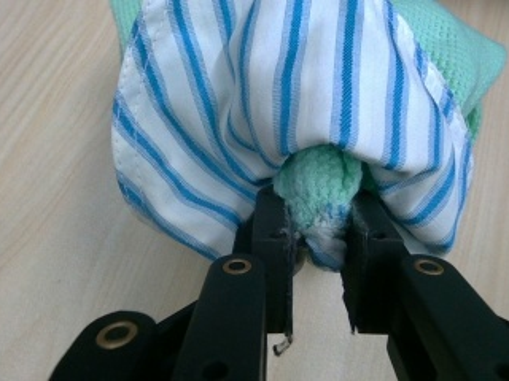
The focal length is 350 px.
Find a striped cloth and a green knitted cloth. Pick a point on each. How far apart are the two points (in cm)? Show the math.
Striped cloth: pixel (279, 96), depth ≈ 7.7 cm
Green knitted cloth: pixel (318, 180), depth ≈ 8.6 cm
Difference in the image plane ≈ 2.1 cm
Depth difference = 8.6 − 7.7 = 0.9 cm
Straight-line distance = √(difference in the image plane² + depth difference²) = √(2.1² + 0.9²) = 2.3 cm
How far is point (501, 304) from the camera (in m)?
0.18
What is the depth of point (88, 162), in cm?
16.8
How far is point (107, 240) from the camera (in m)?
0.16
